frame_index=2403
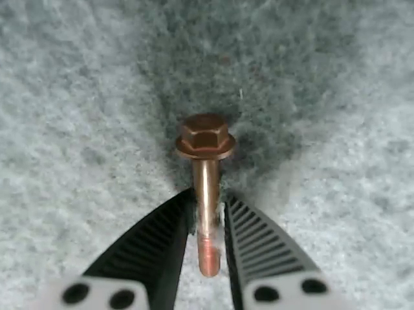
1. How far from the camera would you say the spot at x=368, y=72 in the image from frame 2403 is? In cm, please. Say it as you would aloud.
nine centimetres
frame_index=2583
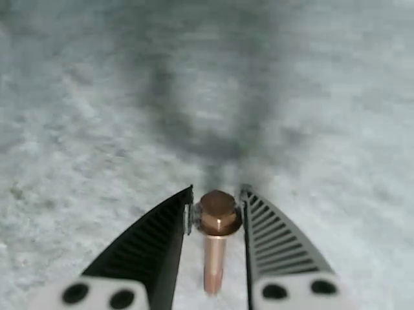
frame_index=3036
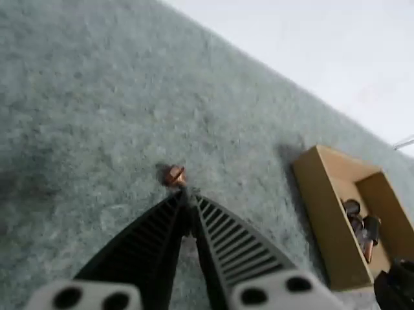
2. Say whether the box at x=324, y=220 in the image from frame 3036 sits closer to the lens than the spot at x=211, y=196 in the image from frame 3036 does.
nope
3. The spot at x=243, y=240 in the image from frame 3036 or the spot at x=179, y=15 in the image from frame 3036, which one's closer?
the spot at x=243, y=240 in the image from frame 3036
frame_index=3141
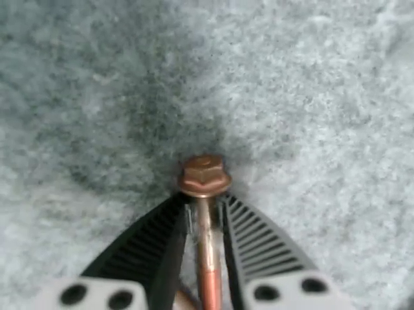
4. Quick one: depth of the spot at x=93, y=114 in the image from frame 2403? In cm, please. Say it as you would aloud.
eleven centimetres
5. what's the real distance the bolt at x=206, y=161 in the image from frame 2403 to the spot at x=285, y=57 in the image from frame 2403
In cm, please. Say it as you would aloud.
four centimetres
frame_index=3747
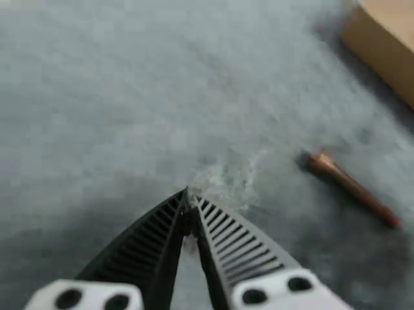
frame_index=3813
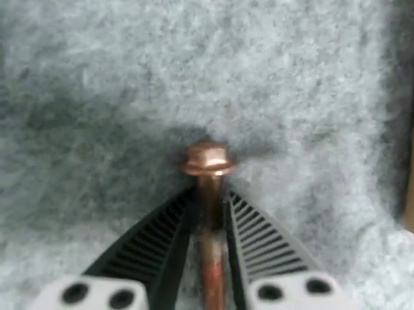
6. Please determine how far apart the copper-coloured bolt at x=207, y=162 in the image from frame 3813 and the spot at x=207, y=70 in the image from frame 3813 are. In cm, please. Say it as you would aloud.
four centimetres
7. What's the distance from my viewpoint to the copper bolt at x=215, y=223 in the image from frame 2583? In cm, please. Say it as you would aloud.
twelve centimetres
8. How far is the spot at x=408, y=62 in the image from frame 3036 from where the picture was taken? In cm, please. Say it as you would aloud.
forty-seven centimetres
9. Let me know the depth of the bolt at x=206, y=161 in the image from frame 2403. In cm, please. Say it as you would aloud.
ten centimetres
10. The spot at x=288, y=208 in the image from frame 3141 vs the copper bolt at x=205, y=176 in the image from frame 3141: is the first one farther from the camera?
yep
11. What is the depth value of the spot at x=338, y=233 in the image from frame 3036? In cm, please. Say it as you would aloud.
twenty-eight centimetres
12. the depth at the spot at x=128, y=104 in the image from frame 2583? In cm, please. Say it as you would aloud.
thirteen centimetres
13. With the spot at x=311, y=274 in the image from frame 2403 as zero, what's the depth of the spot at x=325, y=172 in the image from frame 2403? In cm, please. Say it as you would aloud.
three centimetres
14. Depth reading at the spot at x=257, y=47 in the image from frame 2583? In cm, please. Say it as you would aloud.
twelve centimetres
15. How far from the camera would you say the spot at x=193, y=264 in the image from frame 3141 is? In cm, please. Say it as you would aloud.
thirteen centimetres
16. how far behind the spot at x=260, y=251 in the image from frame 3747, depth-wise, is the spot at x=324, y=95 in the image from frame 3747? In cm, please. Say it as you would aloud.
sixteen centimetres
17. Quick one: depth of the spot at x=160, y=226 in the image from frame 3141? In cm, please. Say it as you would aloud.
ten centimetres
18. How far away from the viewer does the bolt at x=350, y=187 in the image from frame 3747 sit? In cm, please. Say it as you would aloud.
twenty centimetres
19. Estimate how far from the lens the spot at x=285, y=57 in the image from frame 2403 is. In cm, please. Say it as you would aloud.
ten centimetres
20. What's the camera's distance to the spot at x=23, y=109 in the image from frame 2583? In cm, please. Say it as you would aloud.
fourteen centimetres
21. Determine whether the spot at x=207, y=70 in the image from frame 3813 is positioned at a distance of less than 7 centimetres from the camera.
nope
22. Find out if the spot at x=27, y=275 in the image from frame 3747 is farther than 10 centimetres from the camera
yep
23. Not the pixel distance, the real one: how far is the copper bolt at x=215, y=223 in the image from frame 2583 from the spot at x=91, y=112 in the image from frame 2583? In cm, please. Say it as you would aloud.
eight centimetres
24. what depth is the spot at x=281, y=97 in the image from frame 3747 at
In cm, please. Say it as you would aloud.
twenty-five centimetres
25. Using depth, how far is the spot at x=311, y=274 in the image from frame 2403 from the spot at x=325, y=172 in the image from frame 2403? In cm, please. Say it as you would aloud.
four centimetres
